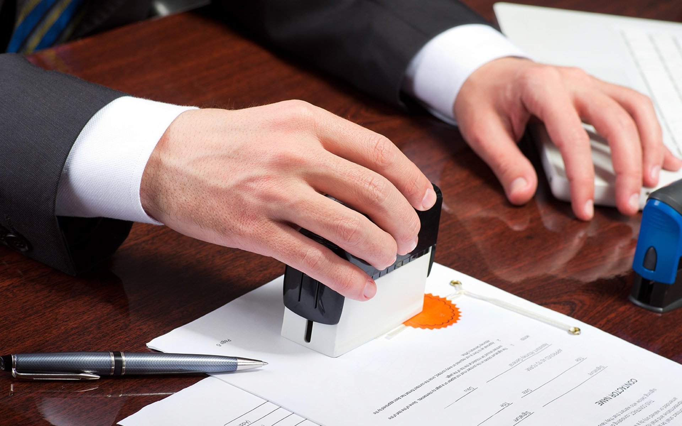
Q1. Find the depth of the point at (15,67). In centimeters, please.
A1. 57.9 cm

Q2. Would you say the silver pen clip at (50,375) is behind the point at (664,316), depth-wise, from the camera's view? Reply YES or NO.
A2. NO

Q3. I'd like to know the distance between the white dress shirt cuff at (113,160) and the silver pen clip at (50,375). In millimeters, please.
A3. 116 mm

